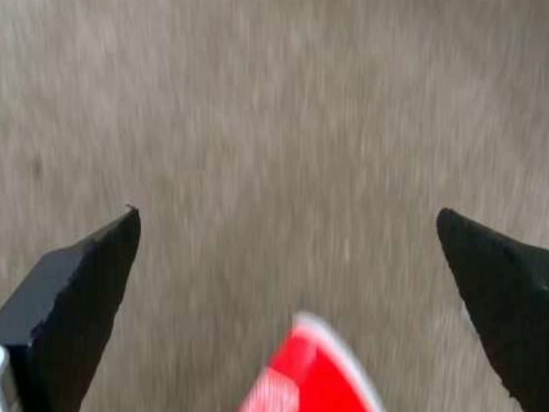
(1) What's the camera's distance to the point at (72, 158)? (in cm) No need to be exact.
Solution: Close to 22 centimetres.
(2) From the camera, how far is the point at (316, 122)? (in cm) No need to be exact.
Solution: The point at (316, 122) sits about 27 centimetres away.
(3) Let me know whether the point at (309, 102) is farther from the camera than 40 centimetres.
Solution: Nope.
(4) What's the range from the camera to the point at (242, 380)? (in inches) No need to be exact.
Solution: About 8 inches.
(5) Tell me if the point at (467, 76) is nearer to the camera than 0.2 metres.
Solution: Nope.
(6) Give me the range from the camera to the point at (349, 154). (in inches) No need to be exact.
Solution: Depth: 10 inches.
